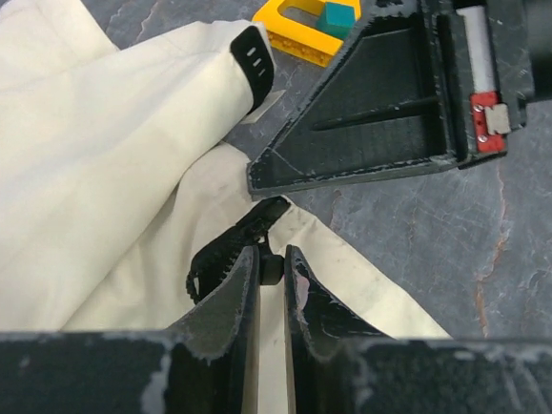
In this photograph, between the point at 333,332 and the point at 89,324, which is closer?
the point at 333,332

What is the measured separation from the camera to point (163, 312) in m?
0.19

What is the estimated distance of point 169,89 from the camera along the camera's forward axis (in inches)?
8.36

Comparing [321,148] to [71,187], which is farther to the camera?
[71,187]

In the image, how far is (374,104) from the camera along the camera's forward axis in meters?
0.16

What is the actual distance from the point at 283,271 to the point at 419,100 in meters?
0.08

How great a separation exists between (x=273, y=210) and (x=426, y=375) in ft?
0.48

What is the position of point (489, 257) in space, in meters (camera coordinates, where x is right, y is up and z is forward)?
(0.157, -0.037, 0.301)

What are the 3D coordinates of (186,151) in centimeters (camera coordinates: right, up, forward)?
(-4.4, 2.7, 20.3)

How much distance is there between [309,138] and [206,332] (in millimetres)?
104

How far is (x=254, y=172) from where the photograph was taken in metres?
0.17

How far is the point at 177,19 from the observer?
321 mm

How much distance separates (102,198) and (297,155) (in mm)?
99

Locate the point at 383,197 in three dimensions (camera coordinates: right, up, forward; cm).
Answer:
(7.8, 0.7, 30.0)

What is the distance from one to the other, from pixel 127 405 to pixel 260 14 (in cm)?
33.5

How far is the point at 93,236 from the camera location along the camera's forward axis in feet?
0.64

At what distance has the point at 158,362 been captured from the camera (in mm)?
32

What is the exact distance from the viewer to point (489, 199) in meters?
0.32

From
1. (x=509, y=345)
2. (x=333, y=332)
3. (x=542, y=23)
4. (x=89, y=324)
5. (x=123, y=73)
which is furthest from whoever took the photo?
(x=123, y=73)

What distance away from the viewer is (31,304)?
18.3 cm

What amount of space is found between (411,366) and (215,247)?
147 millimetres

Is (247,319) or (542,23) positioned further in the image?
(542,23)

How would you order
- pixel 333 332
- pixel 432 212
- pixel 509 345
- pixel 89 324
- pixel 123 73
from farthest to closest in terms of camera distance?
1. pixel 432 212
2. pixel 123 73
3. pixel 89 324
4. pixel 333 332
5. pixel 509 345
